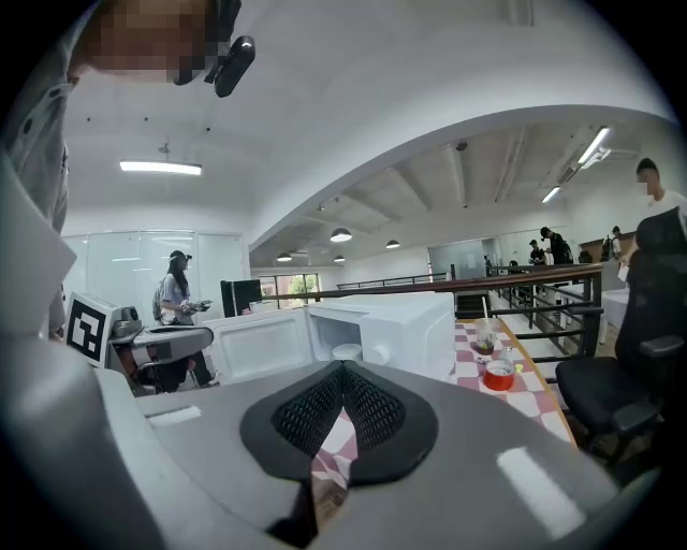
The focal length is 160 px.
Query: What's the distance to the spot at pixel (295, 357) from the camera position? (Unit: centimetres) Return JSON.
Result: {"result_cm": 57.0}
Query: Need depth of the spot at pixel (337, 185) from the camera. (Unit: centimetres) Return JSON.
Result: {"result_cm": 166.7}
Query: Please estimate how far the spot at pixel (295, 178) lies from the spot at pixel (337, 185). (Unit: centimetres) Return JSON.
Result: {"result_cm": 83.5}
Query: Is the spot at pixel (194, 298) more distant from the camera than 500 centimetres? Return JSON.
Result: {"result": false}
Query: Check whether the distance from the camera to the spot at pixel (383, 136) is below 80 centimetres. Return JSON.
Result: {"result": false}
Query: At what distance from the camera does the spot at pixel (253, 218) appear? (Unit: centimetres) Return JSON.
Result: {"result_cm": 319.6}
